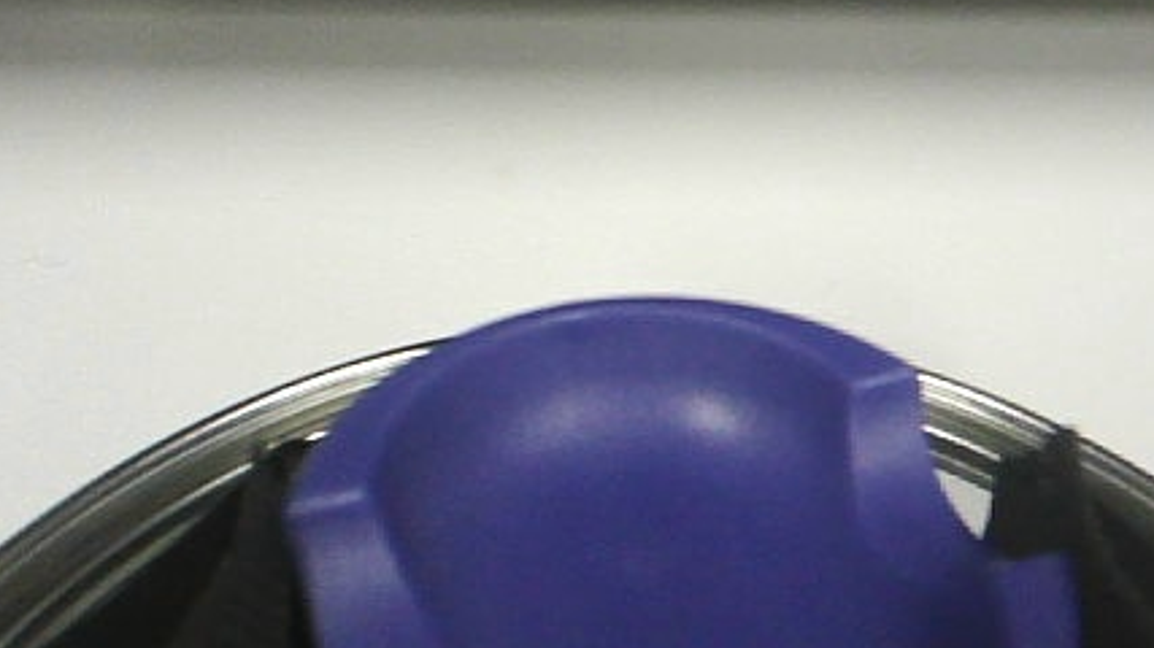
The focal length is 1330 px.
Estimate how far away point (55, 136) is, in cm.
36.3
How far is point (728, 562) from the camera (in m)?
0.113
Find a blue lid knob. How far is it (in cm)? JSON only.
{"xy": [671, 541], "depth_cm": 11.5}
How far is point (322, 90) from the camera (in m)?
0.372
